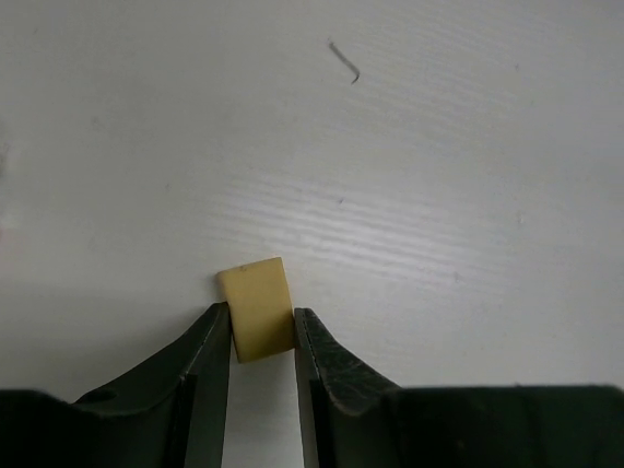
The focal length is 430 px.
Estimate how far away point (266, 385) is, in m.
0.155
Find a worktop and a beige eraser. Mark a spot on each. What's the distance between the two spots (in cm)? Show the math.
Worktop: at (419, 165), depth ≈ 17.0 cm
Beige eraser: at (252, 287), depth ≈ 14.6 cm
Gap in the image plane ≈ 8.0 cm
Depth gap = 17.0 − 14.6 = 2.4 cm
Distance = √(gap in the image plane² + depth gap²) = √(8.0² + 2.4²) = 8.4 cm
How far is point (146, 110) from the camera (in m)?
0.154
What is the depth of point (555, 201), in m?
0.180
